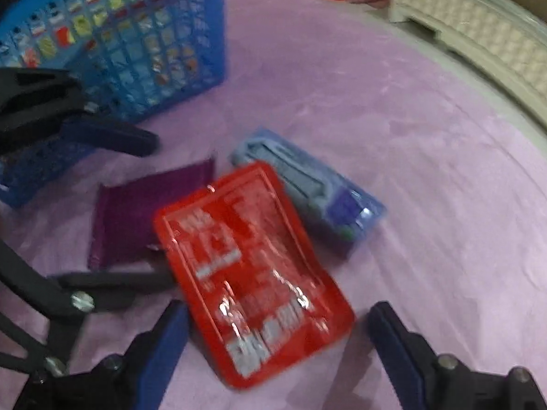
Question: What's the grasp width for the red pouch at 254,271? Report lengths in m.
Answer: 0.061 meters.

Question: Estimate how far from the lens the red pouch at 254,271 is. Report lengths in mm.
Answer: 123 millimeters.

